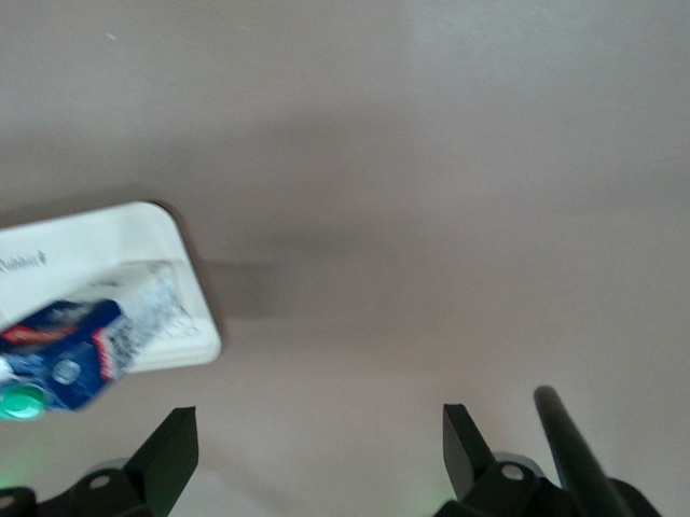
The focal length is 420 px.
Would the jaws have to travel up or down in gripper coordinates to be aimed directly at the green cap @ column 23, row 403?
down

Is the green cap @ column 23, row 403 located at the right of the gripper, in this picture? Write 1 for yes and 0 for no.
0

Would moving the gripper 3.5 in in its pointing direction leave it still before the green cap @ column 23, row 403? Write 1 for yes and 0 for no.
1

